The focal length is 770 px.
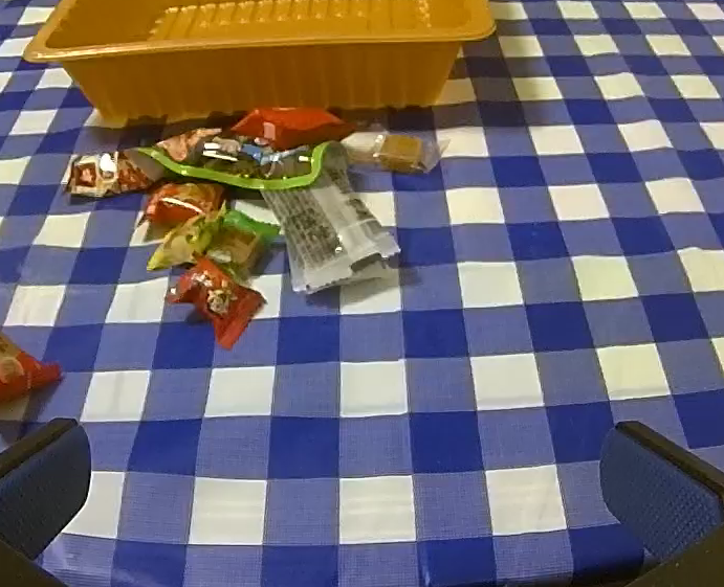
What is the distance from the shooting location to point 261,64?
42.6cm

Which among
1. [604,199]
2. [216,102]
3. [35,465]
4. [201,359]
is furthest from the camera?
[216,102]

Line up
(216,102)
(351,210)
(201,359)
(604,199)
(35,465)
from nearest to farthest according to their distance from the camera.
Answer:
(35,465) < (201,359) < (351,210) < (604,199) < (216,102)

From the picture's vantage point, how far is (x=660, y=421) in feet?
0.976

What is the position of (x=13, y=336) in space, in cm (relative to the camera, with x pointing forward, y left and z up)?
(34.8, 16.6, -2.2)

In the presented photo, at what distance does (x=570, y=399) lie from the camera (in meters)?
0.309

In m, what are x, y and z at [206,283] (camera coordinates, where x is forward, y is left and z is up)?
(0.335, 0.067, 0.004)

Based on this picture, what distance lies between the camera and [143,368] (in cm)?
33.1

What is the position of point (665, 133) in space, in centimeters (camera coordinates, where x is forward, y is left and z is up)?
(43.3, -18.0, 9.3)

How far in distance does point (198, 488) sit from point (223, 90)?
0.251 metres

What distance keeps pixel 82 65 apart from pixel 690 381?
367 mm

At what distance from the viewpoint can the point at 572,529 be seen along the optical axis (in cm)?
26.8

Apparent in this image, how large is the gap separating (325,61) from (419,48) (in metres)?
0.053

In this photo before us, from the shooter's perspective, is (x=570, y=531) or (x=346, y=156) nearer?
(x=570, y=531)

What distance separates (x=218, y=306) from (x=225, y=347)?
0.018 meters

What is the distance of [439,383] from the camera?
31.8 cm

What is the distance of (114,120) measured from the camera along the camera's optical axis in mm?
471

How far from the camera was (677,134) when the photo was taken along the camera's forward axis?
43.3 centimetres

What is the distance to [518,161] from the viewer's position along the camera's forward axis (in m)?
0.420

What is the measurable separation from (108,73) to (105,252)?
0.394ft

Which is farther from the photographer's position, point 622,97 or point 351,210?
point 622,97

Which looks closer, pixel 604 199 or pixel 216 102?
pixel 604 199

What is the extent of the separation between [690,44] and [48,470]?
1.735 feet
